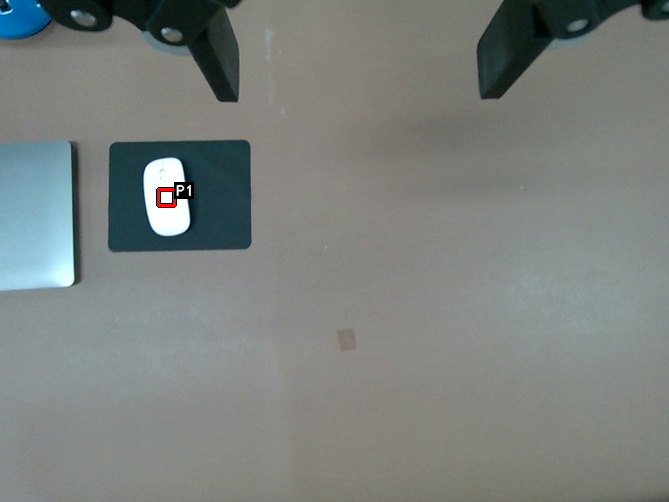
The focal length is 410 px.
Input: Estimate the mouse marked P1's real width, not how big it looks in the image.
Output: It's about 6 centimeters across.
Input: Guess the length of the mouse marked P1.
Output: Estimated 11 centimeters.
